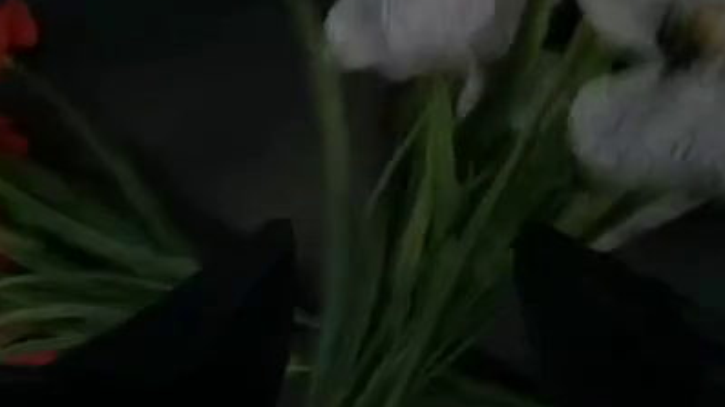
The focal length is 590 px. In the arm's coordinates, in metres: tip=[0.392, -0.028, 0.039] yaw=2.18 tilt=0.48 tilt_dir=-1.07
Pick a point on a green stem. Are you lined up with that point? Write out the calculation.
Green stem: at (163, 232)
Where the gripper would land: (444, 206)
Offset right in the picture: about -0.097 m
Offset up in the picture: about -0.034 m
Picture right, in the arm's axes = (cos(yaw), sin(yaw)) = (cos(2.18), sin(2.18)) = (-0.572, 0.820)
Picture up, in the arm's axes = (-sin(yaw), cos(yaw)) = (-0.820, -0.572)
Move = offset right * picture right + offset up * picture up = -0.097 * (-0.572, 0.820) + (-0.034) * (-0.820, -0.572) = (0.083, -0.060) m
Target = tip + move = (0.392, -0.028) + (0.083, -0.060) = (0.475, -0.088) m
Length of the move = sqrt(0.083^2 + (-0.060)^2) = 0.102 m
Lined up (within 0.02 m)? 0.102 >= 0.02, so no
